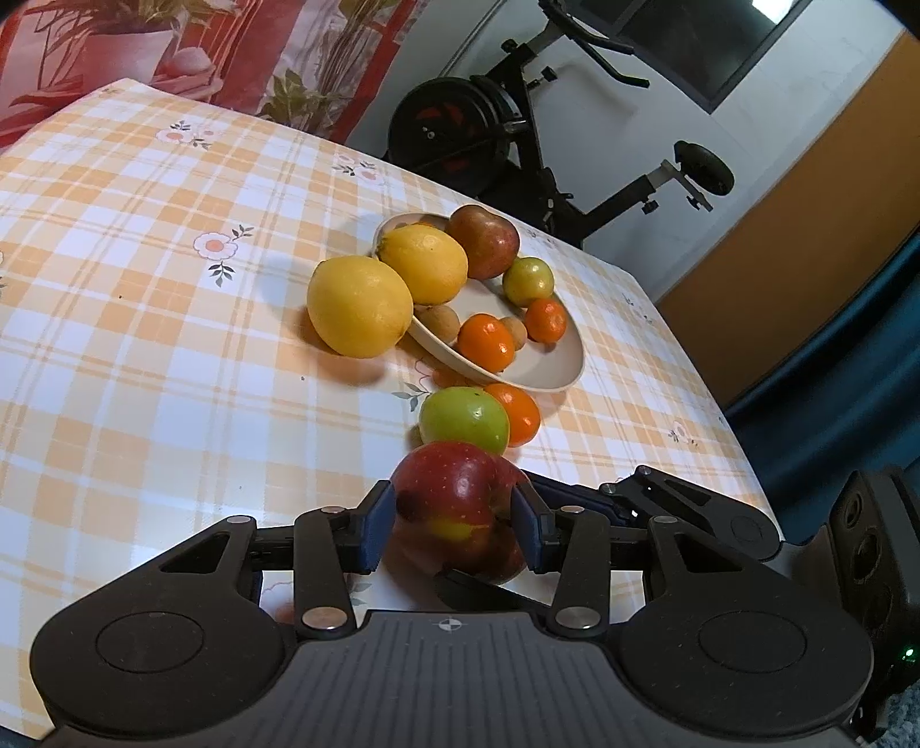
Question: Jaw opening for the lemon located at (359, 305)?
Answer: 6 centimeters

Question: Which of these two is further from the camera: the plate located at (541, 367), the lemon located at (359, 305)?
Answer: the plate

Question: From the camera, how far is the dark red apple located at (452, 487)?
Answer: 14 centimeters

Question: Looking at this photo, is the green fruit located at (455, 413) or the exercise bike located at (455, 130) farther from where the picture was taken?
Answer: the exercise bike

